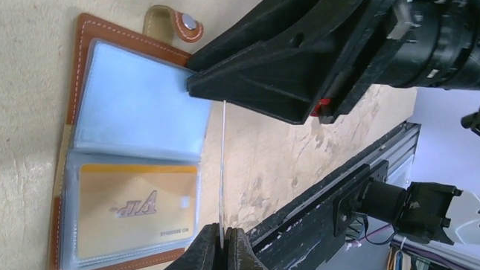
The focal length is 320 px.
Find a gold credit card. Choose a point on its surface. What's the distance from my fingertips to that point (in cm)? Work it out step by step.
Where the fingertips would meet: at (225, 231), depth: about 14.8 cm
Gold credit card: at (138, 198), depth: about 20.3 cm
Forward = object depth - fingertip depth = 20.3 - 14.8 = 5.5 cm
Right of the fingertips: about -5.9 cm
Down from the fingertips: about -1.2 cm
Total distance = sqrt(forward^2 + right^2 + down^2) = sqrt(5.5^2 + (-5.9)^2 + (-1.2)^2) = 8.2 cm
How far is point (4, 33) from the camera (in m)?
0.145
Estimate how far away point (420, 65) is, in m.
0.187
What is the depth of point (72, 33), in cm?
16.6
